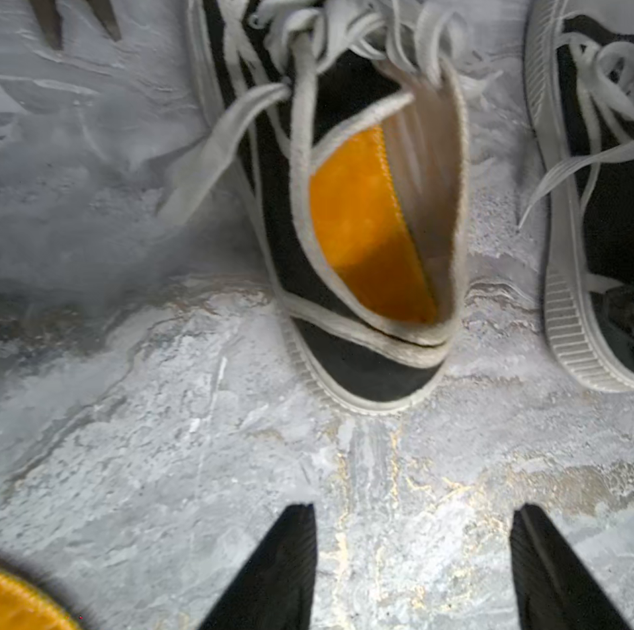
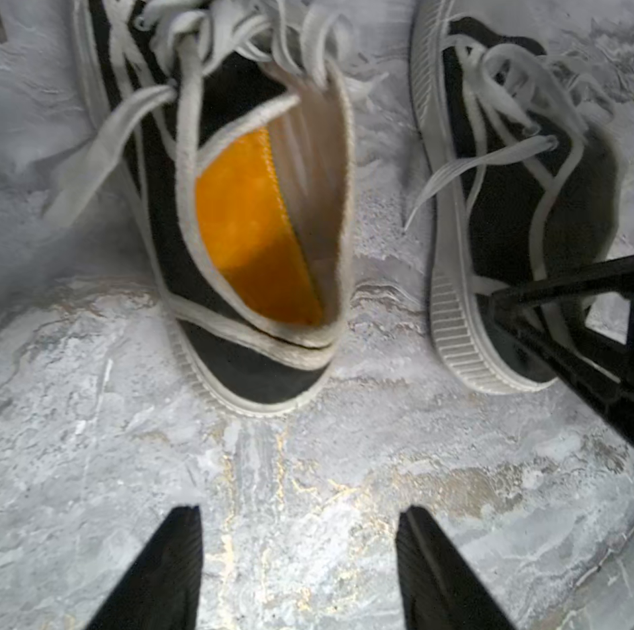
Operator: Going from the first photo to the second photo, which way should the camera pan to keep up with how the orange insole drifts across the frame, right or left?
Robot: left
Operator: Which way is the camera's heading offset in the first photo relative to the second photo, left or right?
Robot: left
